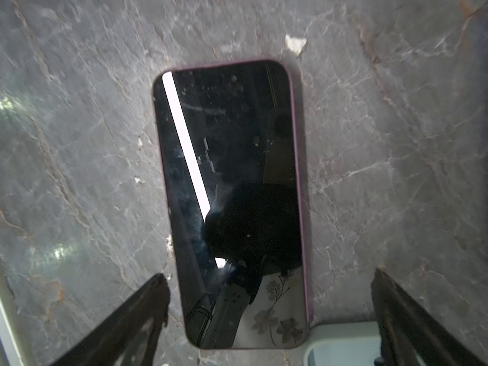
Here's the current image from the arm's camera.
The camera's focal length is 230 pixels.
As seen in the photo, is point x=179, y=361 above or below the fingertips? Below
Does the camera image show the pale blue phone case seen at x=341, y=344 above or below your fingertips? Below
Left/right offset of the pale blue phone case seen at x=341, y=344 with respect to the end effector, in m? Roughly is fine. Right by 0.04 meters
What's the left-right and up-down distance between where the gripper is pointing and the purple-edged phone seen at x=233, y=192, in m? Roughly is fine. Left by 0.02 meters / up by 0.02 meters
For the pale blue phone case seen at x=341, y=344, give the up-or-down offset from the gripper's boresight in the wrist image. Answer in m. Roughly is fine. Down by 0.06 meters
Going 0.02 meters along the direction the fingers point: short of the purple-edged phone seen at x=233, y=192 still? Yes
